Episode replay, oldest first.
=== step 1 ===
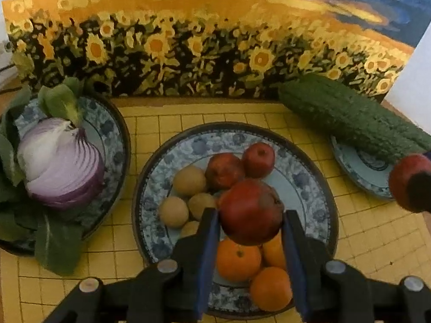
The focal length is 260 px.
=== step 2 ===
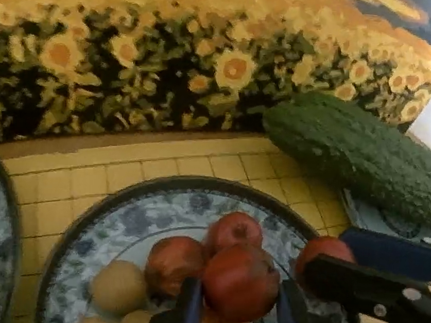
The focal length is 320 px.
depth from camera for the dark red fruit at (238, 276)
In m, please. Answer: ~0.110 m
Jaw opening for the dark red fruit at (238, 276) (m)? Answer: ~0.029 m
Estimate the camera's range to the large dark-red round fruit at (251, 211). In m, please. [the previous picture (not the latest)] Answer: ~0.109 m
